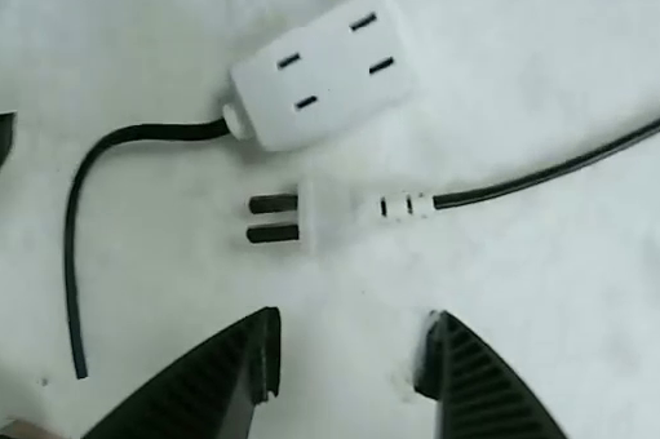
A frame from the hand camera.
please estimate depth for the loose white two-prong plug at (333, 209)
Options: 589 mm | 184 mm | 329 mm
184 mm
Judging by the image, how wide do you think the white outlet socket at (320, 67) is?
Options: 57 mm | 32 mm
32 mm
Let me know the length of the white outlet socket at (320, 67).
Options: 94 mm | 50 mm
50 mm
